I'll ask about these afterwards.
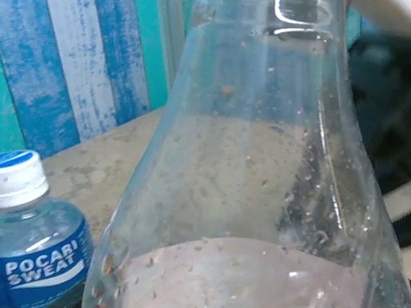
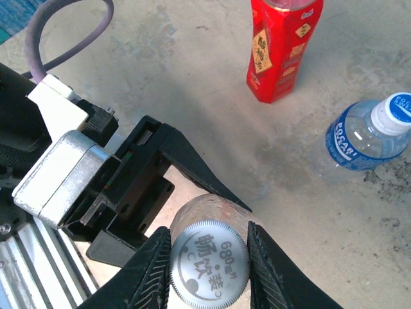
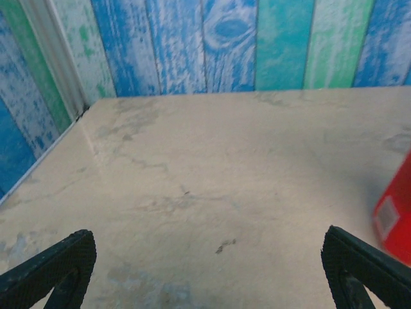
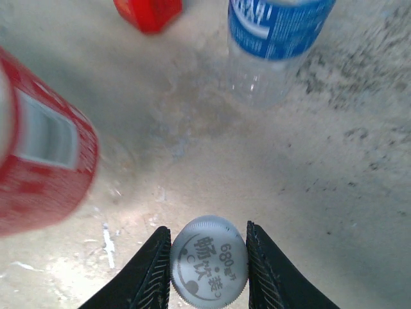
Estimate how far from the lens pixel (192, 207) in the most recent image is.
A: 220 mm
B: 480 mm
A
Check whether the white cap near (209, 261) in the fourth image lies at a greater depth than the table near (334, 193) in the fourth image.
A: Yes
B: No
B
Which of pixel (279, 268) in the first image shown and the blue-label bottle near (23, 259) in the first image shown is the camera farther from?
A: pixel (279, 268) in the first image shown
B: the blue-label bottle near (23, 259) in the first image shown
B
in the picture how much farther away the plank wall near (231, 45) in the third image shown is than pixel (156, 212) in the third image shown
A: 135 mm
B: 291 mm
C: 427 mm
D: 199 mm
D
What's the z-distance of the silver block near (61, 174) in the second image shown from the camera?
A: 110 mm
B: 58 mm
A
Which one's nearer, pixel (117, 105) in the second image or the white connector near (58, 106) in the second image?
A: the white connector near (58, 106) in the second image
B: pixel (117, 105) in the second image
A
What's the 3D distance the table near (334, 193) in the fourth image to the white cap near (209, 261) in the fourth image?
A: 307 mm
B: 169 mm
B
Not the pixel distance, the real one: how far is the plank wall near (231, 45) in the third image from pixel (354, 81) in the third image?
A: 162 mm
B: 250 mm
B
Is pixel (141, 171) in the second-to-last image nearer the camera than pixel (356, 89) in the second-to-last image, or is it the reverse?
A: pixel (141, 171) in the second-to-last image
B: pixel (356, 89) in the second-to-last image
A
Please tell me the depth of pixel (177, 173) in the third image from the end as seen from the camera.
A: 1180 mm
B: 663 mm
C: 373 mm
C
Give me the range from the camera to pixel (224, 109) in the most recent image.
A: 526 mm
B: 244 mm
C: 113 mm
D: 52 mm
B
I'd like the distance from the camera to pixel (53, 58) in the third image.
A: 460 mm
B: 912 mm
A
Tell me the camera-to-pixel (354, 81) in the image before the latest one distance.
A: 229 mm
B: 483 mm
B
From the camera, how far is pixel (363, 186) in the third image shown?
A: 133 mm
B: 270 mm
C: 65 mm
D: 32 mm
B
